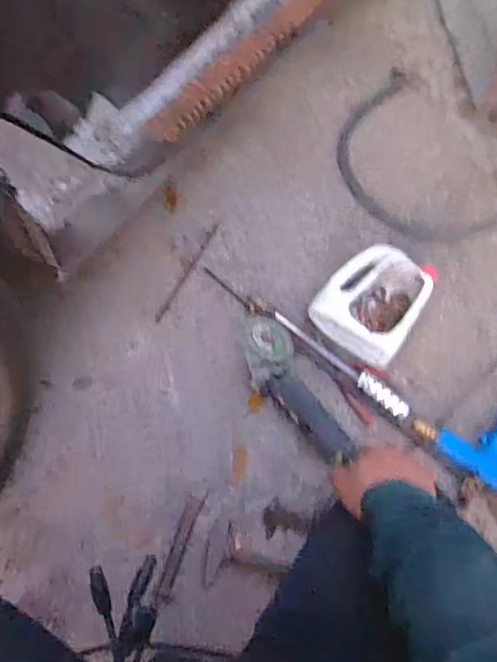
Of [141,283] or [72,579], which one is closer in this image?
[72,579]

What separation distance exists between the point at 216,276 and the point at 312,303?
208 mm

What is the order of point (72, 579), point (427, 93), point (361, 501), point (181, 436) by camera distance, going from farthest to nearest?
point (427, 93), point (181, 436), point (72, 579), point (361, 501)

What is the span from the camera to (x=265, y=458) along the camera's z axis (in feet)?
3.00

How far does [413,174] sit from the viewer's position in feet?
4.19

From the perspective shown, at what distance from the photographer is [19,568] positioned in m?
0.81

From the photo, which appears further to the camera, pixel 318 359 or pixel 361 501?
pixel 318 359

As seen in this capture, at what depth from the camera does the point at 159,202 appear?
116.8 centimetres

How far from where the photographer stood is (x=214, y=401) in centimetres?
96.1

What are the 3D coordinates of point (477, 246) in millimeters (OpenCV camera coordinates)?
(485, -178, 1134)

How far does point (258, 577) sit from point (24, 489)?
395 millimetres

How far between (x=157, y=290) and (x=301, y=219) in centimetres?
36.0

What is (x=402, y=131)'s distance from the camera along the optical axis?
132.3 centimetres

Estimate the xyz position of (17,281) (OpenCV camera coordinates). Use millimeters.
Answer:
(-285, -62, 659)

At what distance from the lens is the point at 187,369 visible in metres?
0.99

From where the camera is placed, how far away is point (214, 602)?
0.80m

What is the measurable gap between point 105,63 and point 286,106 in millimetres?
876

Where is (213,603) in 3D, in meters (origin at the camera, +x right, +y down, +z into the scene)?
(-0.052, 0.407, 0.802)

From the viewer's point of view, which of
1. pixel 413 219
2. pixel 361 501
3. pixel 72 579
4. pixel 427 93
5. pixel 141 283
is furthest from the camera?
pixel 427 93

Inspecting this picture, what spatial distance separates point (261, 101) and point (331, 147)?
0.23m

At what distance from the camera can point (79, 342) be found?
3.220 feet

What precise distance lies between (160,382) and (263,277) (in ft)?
1.00
